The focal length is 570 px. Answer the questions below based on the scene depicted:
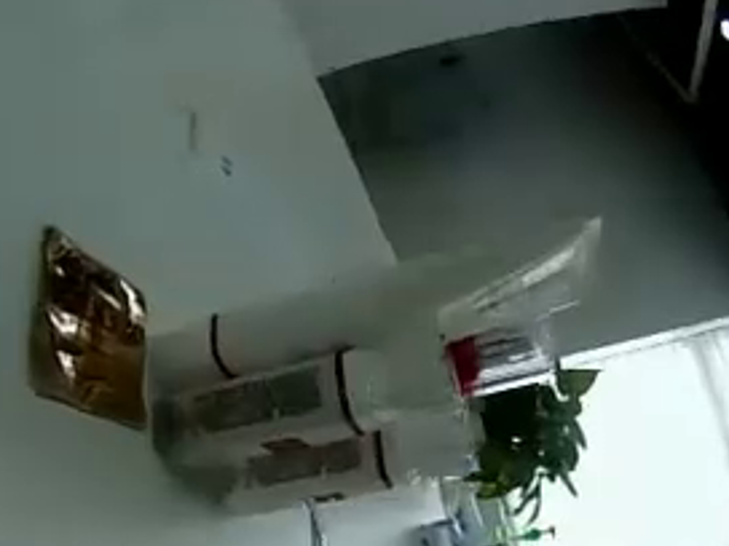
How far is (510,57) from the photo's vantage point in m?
3.419

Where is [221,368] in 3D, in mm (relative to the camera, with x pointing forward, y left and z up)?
(211, 55, -36)

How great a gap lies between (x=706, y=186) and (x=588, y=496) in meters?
1.811

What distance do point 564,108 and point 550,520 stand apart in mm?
2285

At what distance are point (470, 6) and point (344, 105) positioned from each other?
45.98 inches

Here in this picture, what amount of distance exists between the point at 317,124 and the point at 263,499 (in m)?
0.723

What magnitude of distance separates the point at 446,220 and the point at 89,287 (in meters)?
2.806

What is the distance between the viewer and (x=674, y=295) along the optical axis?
2.483 meters

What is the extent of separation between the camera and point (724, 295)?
7.942ft

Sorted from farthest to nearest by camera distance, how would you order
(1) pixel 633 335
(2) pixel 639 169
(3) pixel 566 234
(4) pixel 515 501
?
(2) pixel 639 169, (1) pixel 633 335, (4) pixel 515 501, (3) pixel 566 234

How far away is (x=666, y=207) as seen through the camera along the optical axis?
8.893 feet

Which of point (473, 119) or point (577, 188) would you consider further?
point (473, 119)

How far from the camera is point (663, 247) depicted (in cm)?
261.2

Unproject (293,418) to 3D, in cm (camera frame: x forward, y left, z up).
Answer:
(19.6, 2.5, -5.2)

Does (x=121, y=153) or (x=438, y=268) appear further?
(x=121, y=153)

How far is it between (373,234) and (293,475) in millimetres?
981

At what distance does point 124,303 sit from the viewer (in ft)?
0.699

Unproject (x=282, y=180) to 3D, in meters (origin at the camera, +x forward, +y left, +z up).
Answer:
(0.546, 0.078, 0.091)

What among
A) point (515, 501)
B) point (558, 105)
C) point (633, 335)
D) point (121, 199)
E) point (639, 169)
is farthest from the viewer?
point (558, 105)

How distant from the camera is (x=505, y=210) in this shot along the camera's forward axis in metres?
2.893

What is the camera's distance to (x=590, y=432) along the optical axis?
7.556 ft

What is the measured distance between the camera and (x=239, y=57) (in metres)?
0.521

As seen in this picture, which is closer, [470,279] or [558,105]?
[470,279]
